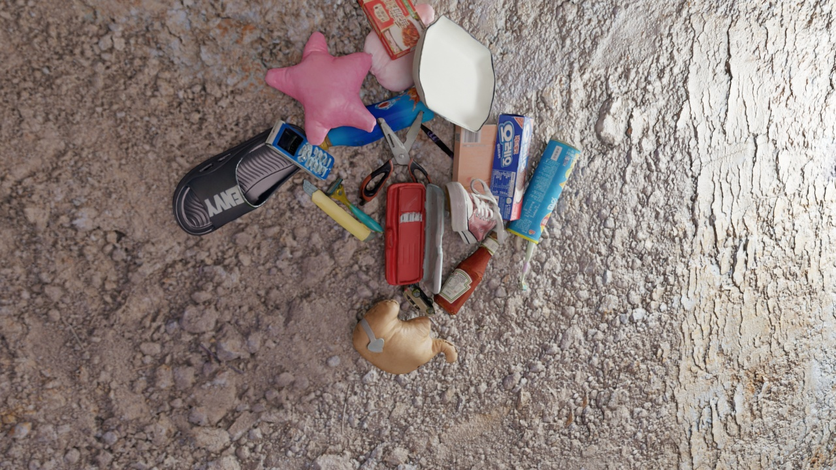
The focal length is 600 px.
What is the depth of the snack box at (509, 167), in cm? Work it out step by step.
Edge pixels: (517, 114), (503, 219)
Actual size parallel to the image plane: about 21.0 cm
Apparent size = sqrt((517 - 503)^2 + (219 - 114)^2) = 106 px
Depth = focal length * actual size / apparent size = 600 * 21.0 / 106 = 118.9 cm
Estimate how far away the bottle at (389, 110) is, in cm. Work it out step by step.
Edge pixels: (320, 146), (425, 106)
Actual size parallel to the image plane: about 20.0 cm
Apparent size = sqrt((425 - 320)^2 + (146 - 106)^2) = 112 px
Depth = focal length * actual size / apparent size = 600 * 20.0 / 112 = 107.1 cm
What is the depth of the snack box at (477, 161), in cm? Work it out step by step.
Edge pixels: (472, 132), (468, 191)
Actual size parallel to the image plane: about 11.6 cm
Apparent size = sqrt((472 - 468)^2 + (191 - 132)^2) = 59 px
Depth = focal length * actual size / apparent size = 600 * 11.6 / 59 = 118.0 cm
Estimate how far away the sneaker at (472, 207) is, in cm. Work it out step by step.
Edge pixels: (475, 178), (475, 243)
Actual size parallel to the image plane: about 12.0 cm
Apparent size = 243 - 178 = 65 px
Depth = focal length * actual size / apparent size = 600 * 12.0 / 65 = 110.8 cm
